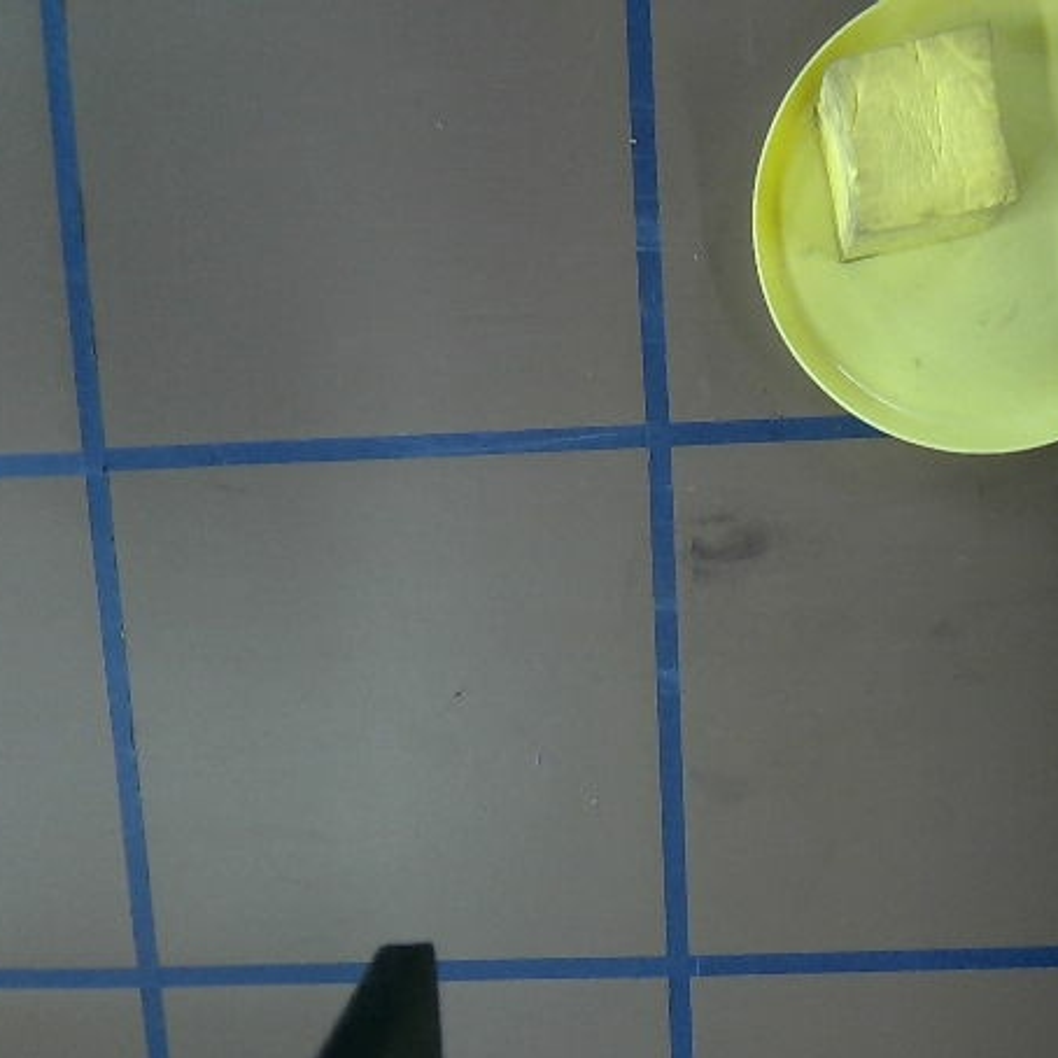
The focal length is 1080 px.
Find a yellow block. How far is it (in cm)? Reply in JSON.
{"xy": [924, 138], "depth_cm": 42.1}
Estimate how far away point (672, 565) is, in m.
0.460
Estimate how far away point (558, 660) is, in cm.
46.8
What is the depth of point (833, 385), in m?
0.435
